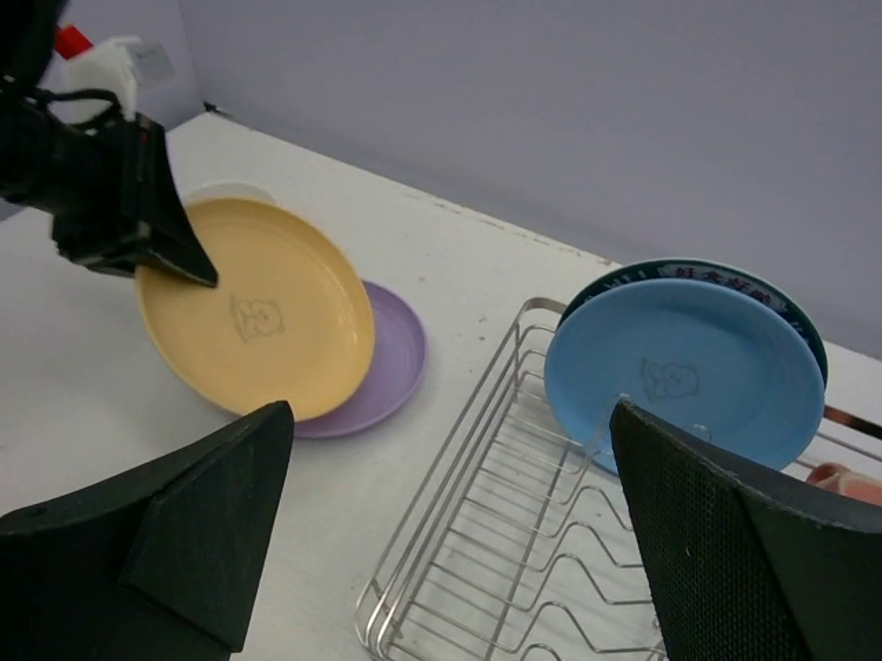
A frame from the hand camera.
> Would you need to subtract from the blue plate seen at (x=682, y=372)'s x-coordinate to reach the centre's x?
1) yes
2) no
1)
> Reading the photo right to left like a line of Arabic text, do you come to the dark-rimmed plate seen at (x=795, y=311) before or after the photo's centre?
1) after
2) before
2)
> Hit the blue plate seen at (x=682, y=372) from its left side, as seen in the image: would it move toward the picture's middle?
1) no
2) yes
1)
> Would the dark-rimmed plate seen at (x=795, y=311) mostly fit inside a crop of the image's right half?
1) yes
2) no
1)
